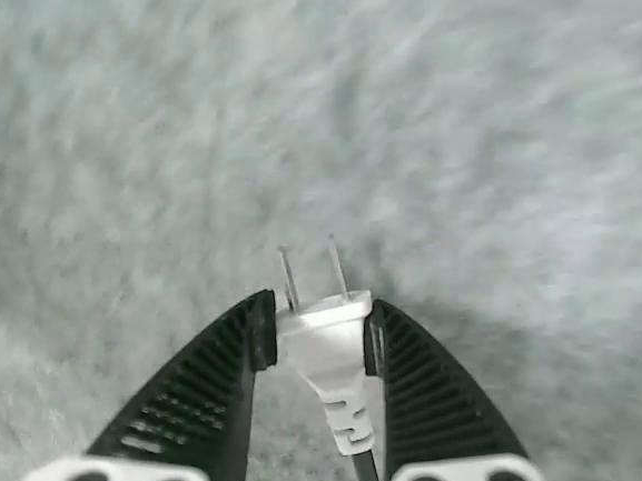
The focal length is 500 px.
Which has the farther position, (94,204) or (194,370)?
(94,204)

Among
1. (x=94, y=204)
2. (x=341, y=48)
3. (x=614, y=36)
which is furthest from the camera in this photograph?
(x=94, y=204)

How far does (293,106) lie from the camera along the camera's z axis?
128 millimetres

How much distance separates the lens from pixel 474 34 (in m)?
0.105

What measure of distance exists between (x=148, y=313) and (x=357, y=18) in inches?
4.89

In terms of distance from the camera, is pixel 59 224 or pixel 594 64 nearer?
pixel 594 64

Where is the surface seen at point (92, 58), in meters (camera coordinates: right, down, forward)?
(-0.064, -0.051, 0.144)

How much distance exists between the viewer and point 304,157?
133 mm

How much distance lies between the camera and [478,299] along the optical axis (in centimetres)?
13.2

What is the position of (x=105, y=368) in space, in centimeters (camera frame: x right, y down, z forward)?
(-8.6, 5.1, 20.5)

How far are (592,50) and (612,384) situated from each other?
0.280ft

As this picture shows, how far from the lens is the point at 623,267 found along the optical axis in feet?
0.377

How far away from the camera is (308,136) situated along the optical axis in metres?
0.130

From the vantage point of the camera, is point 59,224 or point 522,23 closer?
point 522,23

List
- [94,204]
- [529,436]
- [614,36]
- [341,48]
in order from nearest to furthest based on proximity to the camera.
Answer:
[614,36], [341,48], [529,436], [94,204]

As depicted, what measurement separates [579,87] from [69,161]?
0.484 feet

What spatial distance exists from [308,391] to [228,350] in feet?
0.234

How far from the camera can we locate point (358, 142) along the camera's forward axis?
125mm

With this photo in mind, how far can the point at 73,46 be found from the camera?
0.475 feet

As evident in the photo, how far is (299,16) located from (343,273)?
0.225 feet

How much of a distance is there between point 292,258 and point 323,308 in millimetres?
26

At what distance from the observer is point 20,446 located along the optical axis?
264mm

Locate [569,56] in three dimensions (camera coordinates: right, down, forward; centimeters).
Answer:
(5.1, -3.8, 10.0)
